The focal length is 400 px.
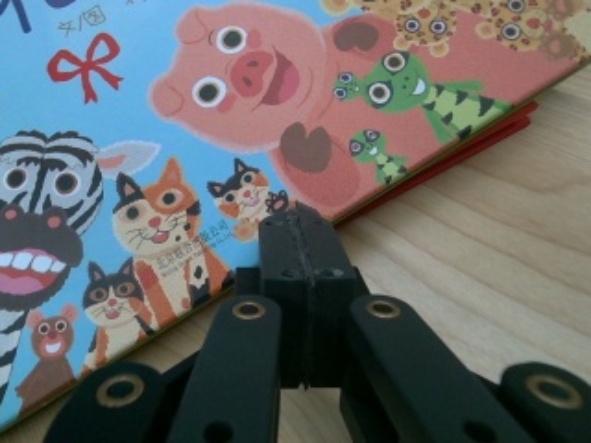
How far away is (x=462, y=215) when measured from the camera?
12.4 centimetres

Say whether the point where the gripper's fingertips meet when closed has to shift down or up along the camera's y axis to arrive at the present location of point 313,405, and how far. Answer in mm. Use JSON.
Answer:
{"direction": "down", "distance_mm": 39}

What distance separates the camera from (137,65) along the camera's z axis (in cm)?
12.9

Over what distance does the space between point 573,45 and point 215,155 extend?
97 millimetres

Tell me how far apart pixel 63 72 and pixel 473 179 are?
140mm

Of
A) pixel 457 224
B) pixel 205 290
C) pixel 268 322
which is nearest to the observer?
pixel 268 322

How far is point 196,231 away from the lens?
4.02 inches

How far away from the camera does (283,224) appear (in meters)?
0.093

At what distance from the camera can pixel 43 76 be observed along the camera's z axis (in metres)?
0.131

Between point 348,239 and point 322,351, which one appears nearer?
point 322,351

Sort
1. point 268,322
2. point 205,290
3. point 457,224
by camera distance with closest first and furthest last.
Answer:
point 268,322
point 205,290
point 457,224

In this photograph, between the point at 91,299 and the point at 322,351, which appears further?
the point at 91,299

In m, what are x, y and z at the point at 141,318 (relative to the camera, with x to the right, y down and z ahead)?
(-0.038, 0.024, 0.095)

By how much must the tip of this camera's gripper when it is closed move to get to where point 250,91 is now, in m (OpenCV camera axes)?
(-0.012, -0.046, 0.007)

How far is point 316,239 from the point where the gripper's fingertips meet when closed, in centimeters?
2.7

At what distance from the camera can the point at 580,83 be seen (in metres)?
0.142

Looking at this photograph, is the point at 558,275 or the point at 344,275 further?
the point at 558,275

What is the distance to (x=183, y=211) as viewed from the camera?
10.5 centimetres

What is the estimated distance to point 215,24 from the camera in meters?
0.132

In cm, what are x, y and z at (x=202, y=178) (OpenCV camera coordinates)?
(-2.6, -1.2, 10.9)

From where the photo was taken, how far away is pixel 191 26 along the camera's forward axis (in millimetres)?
133

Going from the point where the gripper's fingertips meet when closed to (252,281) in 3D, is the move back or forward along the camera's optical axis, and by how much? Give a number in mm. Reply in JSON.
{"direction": "back", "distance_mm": 29}

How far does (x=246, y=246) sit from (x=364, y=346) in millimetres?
45

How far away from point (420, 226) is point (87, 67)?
0.398ft

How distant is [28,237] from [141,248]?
0.036m

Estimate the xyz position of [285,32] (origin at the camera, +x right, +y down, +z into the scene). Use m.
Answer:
(-0.003, -0.060, 0.127)

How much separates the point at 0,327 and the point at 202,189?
63 mm
